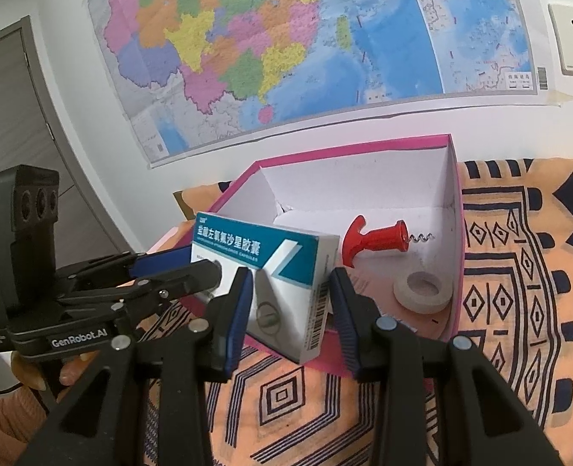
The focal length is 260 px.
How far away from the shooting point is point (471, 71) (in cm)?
20.2

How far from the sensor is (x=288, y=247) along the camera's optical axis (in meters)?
0.126

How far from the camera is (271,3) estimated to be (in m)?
0.257

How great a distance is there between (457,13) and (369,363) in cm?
33.4

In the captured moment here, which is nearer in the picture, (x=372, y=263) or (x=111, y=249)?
(x=372, y=263)

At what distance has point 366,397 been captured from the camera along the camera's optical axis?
184 mm

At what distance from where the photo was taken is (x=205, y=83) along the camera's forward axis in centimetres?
41.0

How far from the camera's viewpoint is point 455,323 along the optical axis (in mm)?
109

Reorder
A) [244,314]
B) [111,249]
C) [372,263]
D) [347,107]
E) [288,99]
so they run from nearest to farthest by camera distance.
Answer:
1. [244,314]
2. [372,263]
3. [347,107]
4. [288,99]
5. [111,249]

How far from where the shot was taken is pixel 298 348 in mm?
118

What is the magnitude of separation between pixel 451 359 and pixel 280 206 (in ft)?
1.314

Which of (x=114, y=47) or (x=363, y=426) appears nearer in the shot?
(x=363, y=426)

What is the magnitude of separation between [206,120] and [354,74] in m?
0.310

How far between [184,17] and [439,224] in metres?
0.530

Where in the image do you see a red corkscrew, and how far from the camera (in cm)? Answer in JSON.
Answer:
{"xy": [379, 239], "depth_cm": 29.1}

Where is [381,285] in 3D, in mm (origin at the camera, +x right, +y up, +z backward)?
(91, -52, -240)

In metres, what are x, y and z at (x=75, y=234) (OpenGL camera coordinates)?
(-1.114, -0.037, -1.062)

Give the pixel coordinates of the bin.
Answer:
[455,179]

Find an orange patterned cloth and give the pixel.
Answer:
(534, 265)

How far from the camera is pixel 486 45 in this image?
170 mm

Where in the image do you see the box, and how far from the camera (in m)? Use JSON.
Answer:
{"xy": [269, 269], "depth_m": 0.132}
